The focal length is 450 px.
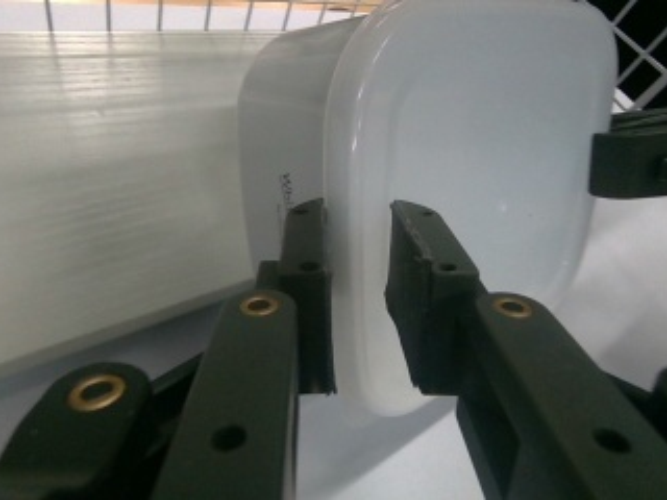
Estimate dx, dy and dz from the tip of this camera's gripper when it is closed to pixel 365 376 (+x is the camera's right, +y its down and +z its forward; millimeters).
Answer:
(0, 32, 10)

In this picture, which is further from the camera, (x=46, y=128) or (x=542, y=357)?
(x=46, y=128)

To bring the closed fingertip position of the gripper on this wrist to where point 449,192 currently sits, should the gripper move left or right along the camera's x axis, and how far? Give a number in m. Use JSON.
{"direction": "right", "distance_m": 0.027}

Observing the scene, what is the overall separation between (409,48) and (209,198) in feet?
0.347

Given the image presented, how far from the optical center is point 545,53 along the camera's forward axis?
0.138 metres

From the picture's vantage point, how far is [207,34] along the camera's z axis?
250 millimetres

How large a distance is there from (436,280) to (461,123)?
0.222ft

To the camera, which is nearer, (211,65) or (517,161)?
(517,161)

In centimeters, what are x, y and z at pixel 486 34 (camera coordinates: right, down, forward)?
(4.1, -5.7, 12.0)

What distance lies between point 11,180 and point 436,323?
15.5cm

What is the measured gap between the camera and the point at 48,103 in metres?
0.181

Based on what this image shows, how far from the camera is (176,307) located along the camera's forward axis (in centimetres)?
15.1

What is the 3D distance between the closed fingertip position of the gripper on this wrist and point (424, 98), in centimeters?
4.2

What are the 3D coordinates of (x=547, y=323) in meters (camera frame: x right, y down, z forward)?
(0.034, 0.012, 0.072)

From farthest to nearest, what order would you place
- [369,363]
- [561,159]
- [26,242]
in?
[561,159] → [26,242] → [369,363]

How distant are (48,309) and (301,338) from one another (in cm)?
9.6

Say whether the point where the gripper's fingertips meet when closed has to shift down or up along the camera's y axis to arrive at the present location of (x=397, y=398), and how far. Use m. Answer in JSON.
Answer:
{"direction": "down", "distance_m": 0.043}

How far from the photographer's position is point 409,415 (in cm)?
17.5

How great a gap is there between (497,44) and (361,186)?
6.1 cm

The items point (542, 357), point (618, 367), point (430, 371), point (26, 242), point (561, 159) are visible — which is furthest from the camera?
point (618, 367)

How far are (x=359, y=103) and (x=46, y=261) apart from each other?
0.372ft

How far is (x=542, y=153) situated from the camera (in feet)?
0.529

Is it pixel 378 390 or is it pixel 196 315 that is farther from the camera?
pixel 196 315

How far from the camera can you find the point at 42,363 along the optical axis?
0.427ft

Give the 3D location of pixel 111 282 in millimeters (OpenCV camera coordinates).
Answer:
(-73, 11, 147)

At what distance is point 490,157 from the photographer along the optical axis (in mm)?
147

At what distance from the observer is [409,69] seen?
106mm
